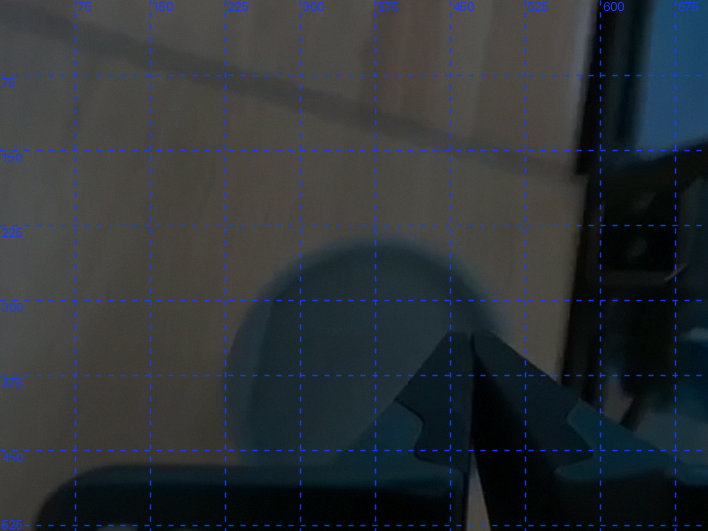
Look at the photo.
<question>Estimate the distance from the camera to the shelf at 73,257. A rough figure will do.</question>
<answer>Approx. 0.14 m.</answer>
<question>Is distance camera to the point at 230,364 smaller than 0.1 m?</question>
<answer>No.</answer>
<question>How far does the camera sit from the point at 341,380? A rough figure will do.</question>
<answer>Approx. 0.13 m.</answer>
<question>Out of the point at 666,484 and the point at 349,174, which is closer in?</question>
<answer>The point at 666,484.</answer>
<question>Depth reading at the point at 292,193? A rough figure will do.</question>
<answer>Approx. 0.15 m.</answer>
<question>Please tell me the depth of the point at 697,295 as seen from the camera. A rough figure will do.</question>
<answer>Approx. 0.17 m.</answer>
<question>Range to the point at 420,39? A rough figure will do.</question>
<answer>Approx. 0.21 m.</answer>
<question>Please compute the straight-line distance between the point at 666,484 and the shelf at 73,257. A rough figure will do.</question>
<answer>Approx. 0.14 m.</answer>
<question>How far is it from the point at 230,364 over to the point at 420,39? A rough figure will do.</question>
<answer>Approx. 0.14 m.</answer>
